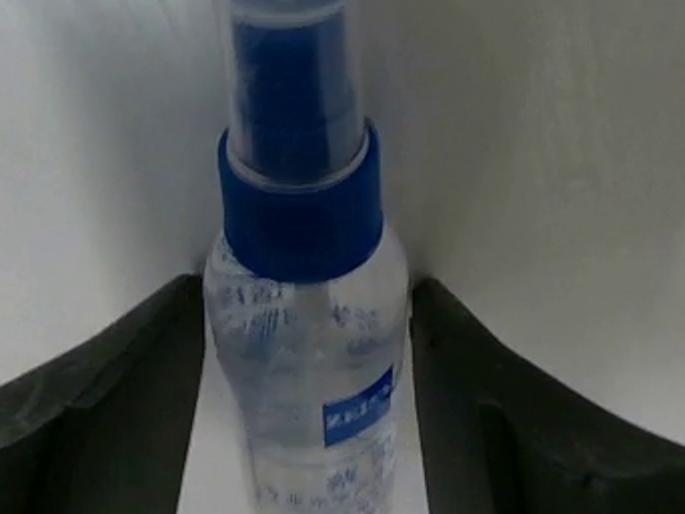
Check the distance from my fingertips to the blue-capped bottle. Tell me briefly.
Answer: 1.5 in from the fingertips.
